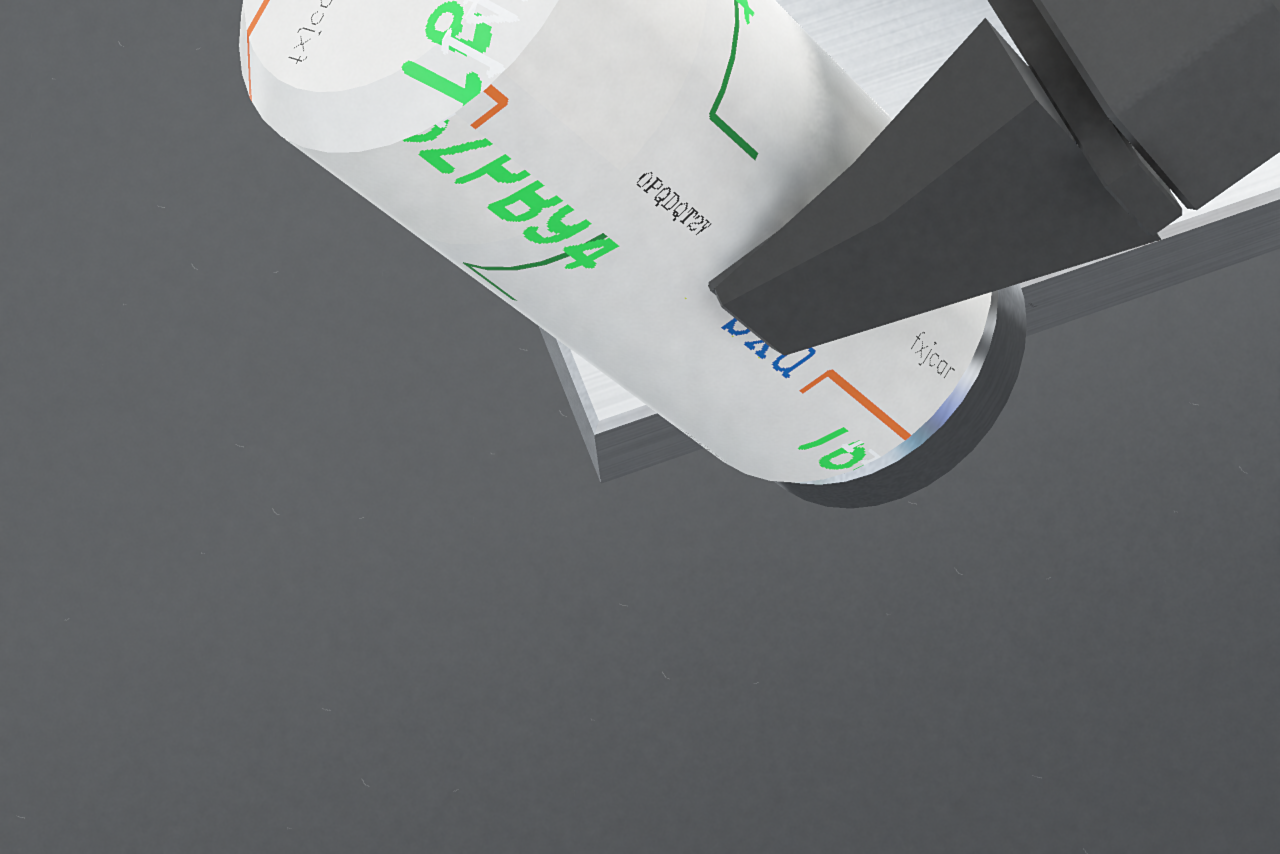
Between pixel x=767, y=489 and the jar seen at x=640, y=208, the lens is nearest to the jar seen at x=640, y=208.
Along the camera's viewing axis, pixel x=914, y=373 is 42.7 cm out.
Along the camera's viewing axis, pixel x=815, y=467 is 43.8 cm out.
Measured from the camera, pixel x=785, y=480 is 44.5 cm away.
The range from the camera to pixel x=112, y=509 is 137.3 cm.
